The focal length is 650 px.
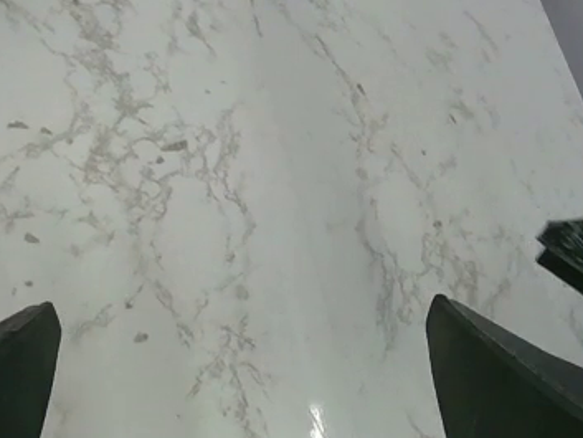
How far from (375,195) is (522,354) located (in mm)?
529

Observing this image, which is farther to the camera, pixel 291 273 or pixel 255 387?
pixel 291 273

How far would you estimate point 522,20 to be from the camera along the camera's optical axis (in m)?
0.93

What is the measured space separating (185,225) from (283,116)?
0.16m

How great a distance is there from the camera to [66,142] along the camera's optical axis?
0.49 m

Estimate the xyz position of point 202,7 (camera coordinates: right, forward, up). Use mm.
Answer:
(-86, 621, 202)

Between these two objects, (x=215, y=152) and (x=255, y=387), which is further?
(x=215, y=152)

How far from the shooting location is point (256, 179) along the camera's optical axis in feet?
1.87

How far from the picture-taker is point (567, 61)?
102.1 centimetres

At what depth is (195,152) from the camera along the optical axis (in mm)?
547

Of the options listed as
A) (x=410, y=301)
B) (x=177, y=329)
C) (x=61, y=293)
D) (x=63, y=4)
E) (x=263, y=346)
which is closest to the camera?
(x=61, y=293)

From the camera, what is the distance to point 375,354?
558 mm

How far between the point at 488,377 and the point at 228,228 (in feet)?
1.40

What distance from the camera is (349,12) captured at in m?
0.73

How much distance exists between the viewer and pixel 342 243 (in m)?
0.59

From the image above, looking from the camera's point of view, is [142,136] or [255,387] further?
[142,136]

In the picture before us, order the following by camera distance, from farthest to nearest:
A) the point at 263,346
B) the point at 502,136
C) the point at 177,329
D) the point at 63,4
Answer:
the point at 502,136
the point at 63,4
the point at 263,346
the point at 177,329

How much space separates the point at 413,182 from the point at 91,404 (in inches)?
15.51

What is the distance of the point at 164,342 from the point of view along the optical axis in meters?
0.46

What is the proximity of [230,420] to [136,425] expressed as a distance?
71 mm

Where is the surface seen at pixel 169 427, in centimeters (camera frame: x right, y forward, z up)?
(-8.5, 44.0, -14.5)

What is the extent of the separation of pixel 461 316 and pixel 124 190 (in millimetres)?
403

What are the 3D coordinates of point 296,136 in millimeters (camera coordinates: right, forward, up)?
(4, 614, 77)
